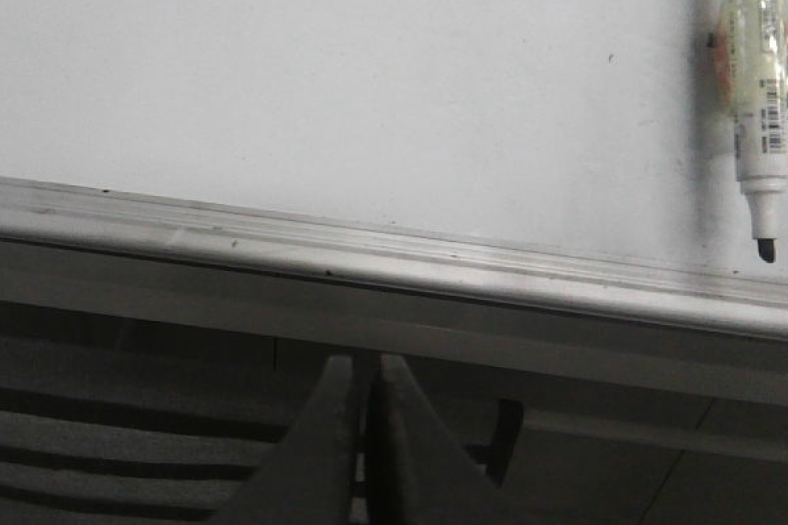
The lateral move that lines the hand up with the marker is 13cm right.
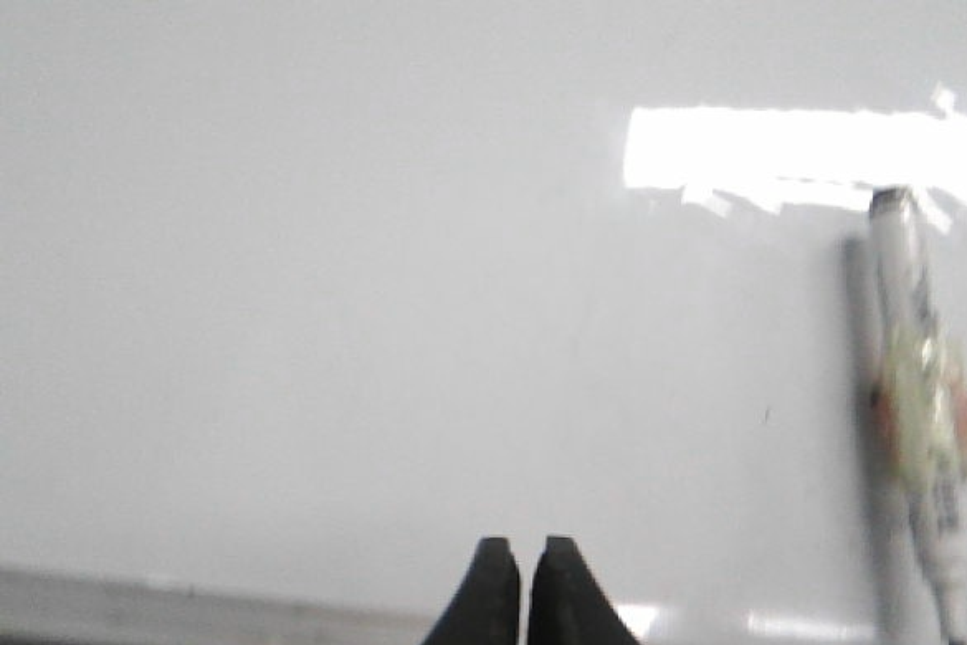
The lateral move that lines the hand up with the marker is 12cm right.
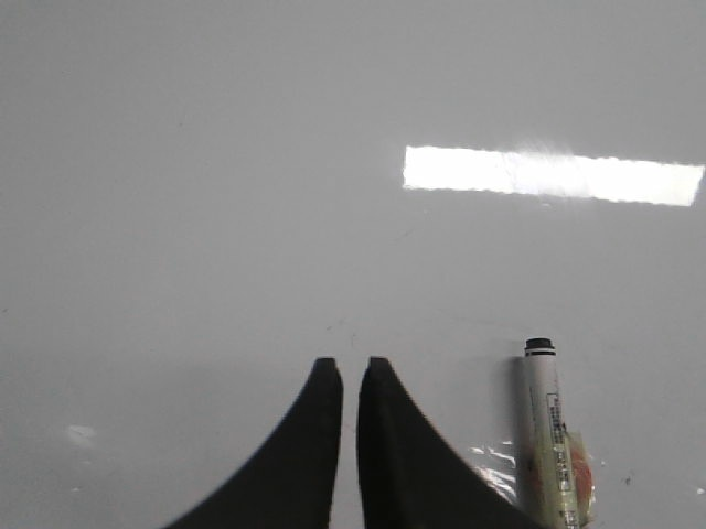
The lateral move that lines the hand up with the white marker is 3cm right.
